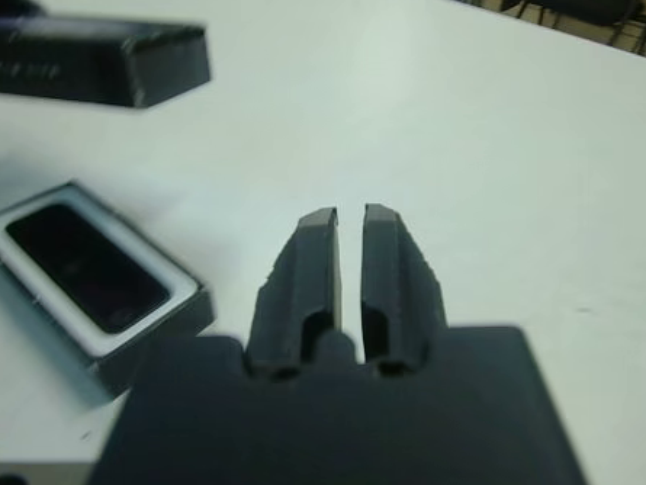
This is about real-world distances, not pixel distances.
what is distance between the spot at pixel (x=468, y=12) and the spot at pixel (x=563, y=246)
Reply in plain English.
Around 422 millimetres.
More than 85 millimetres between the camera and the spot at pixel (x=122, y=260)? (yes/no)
Yes
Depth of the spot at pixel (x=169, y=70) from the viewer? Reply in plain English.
Somewhere near 193 millimetres.
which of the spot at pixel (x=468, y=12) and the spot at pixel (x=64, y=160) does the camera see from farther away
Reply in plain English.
The spot at pixel (x=468, y=12) is further away.
